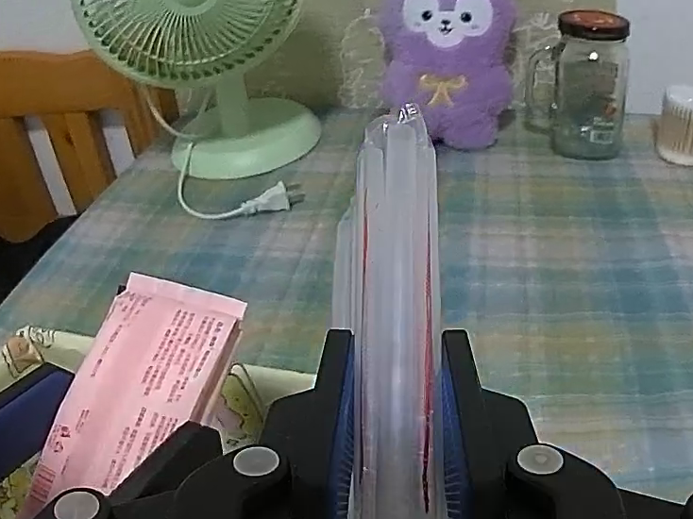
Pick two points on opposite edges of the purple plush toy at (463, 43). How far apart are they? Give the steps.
Physical size ~ 12.5 cm
Edge pixels: (385, 41), (506, 45)
Apparent size = sqrt((506 - 385)**2 + (45 - 41)**2) = 121 px
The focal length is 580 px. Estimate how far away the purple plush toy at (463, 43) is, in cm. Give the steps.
Distance from the camera = focal length * physical size / apparent size = 580 * 12.5 / 121 = 59.9 cm
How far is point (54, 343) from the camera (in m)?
0.257
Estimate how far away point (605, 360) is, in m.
0.353
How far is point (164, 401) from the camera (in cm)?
12.4
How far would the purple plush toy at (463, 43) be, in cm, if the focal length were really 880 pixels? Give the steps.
Distance from the camera = focal length * physical size / apparent size = 880 * 12.5 / 121 = 90.9 cm
